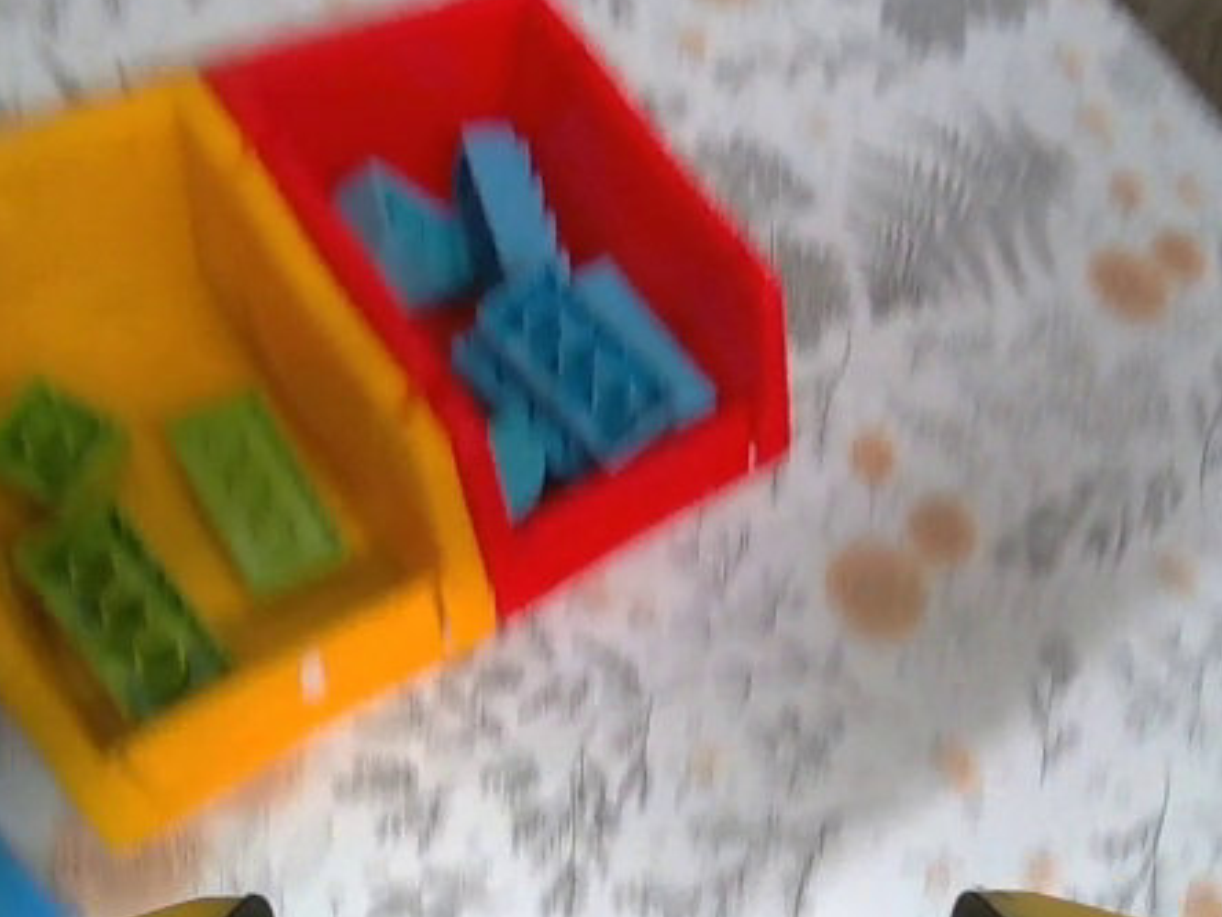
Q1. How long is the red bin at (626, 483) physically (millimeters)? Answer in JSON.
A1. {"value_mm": 177}

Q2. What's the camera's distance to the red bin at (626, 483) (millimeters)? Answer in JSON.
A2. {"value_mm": 327}

